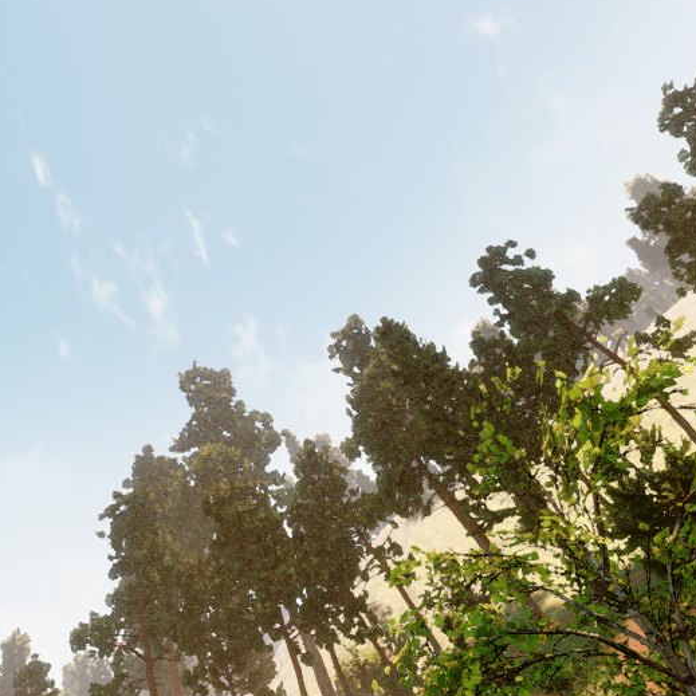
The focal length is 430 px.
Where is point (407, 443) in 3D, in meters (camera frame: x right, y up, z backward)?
(6.13, -10.39, -45.66)

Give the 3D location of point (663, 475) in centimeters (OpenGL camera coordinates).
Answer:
(1366, -568, -1941)

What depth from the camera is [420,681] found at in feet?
127

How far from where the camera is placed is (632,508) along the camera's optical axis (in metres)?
20.4

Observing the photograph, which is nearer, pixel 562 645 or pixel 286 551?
pixel 562 645

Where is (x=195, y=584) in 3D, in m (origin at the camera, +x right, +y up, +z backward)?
(-16.07, -24.88, -42.21)

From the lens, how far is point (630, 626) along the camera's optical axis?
1090 inches

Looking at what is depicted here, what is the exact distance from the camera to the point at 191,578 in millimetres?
43511

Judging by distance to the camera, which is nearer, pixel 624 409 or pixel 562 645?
pixel 624 409

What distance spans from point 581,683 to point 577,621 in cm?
2187

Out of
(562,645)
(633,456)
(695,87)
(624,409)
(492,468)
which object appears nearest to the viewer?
(624,409)

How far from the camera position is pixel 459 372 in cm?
4487

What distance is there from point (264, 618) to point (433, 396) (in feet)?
89.9

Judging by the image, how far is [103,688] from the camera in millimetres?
37687

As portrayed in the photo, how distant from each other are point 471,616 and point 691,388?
234 feet

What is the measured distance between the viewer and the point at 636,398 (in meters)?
9.75

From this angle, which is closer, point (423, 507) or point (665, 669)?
point (665, 669)

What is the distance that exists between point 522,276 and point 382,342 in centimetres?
1650

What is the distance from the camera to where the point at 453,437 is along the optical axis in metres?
40.2

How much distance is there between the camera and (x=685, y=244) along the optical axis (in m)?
36.1

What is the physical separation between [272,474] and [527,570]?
59307 millimetres

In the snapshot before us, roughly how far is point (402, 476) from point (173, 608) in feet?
93.6

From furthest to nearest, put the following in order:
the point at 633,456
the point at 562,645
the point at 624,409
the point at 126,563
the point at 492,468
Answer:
the point at 633,456 → the point at 126,563 → the point at 562,645 → the point at 492,468 → the point at 624,409
